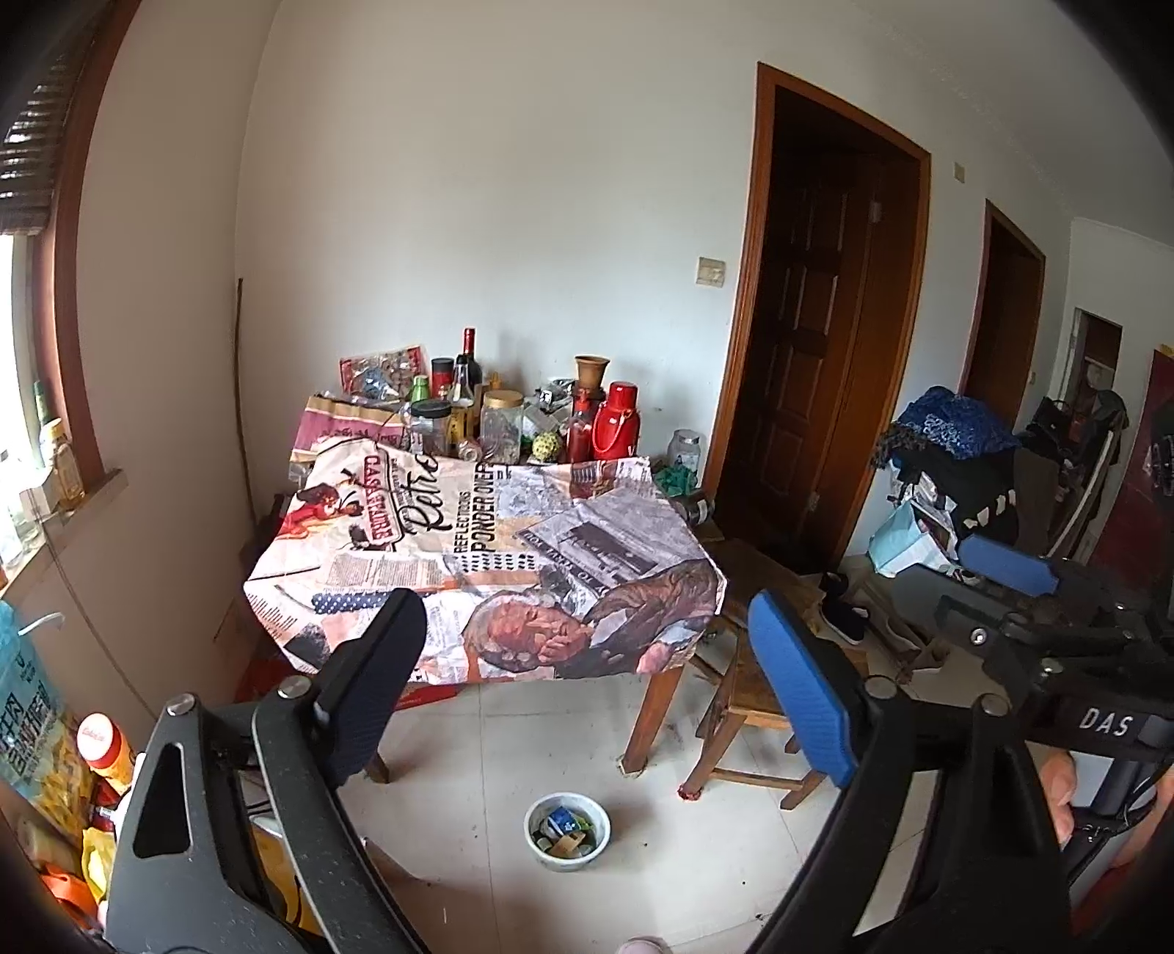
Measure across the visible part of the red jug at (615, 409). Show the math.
Real size ≈ 17.2 cm
Opposite edges: (615, 381), (615, 459)
Size in the image = 459 - 381 = 78 px
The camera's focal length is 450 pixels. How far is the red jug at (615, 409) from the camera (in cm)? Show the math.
Distance = focal length × real size / size in the image = 450 × 17.2 / 78 = 99.2 cm
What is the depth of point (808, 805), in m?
0.90
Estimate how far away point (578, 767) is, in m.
1.03
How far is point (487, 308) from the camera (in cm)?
114.1
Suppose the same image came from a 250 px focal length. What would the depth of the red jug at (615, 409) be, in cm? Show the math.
Distance = focal length × real size / size in the image = 250 × 17.2 / 78 = 55.1 cm
